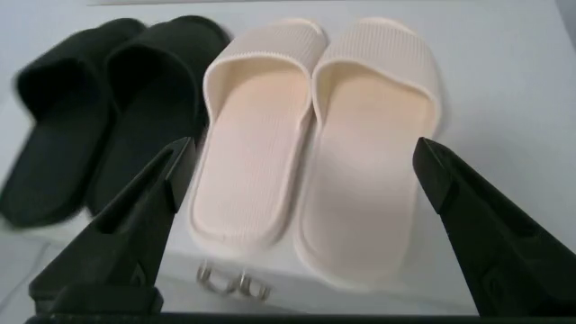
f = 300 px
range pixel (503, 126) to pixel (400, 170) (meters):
0.107
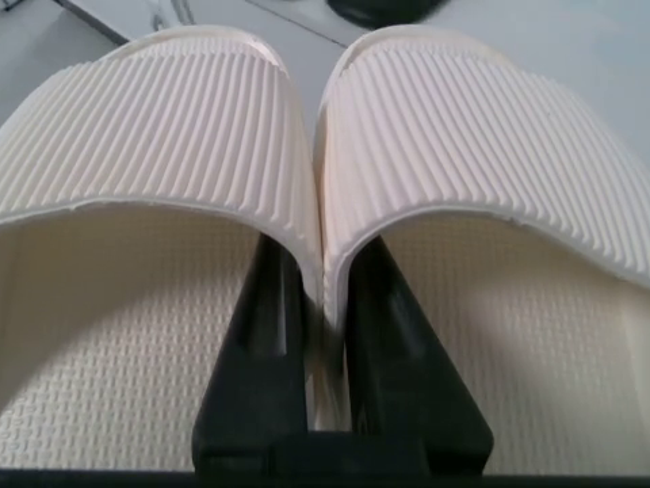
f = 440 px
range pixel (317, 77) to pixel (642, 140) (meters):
0.233
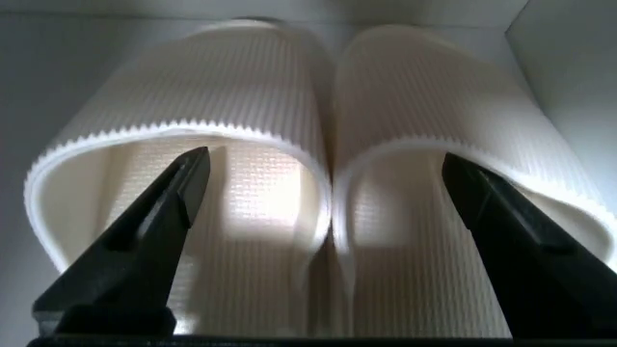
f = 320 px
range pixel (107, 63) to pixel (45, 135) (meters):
0.046
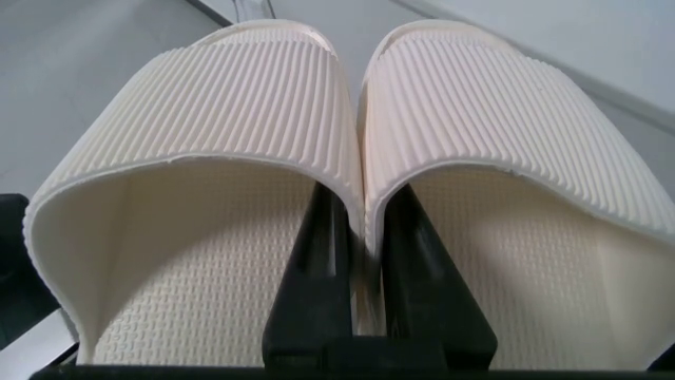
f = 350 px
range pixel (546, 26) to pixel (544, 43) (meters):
0.018
